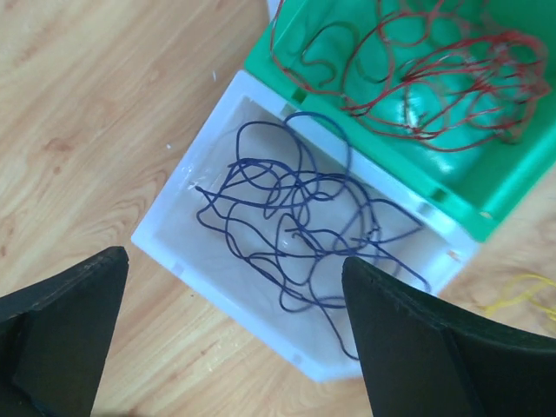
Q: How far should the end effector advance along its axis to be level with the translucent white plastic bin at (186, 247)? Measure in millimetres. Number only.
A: 55
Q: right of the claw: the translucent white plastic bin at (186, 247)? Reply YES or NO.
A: NO.
